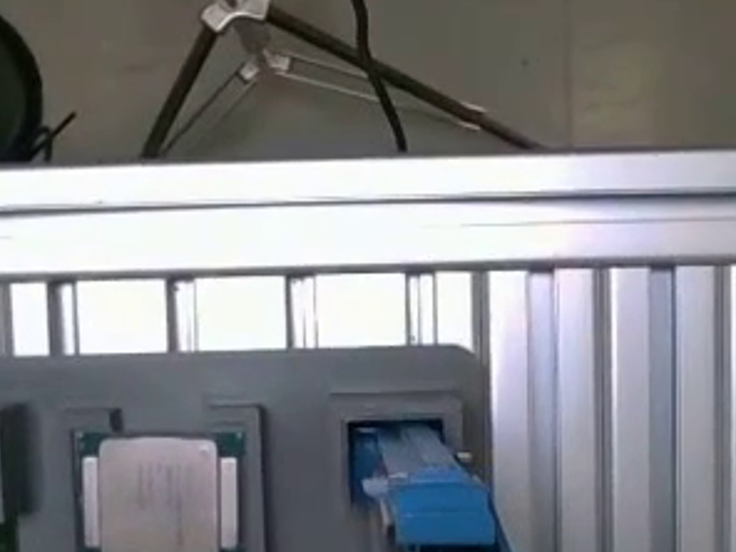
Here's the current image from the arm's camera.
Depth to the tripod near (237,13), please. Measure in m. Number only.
0.80
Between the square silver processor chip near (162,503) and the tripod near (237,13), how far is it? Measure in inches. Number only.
22
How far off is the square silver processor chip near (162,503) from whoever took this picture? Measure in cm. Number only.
30
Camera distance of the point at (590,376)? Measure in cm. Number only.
32
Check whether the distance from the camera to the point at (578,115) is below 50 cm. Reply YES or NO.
NO
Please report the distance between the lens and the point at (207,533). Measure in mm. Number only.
298
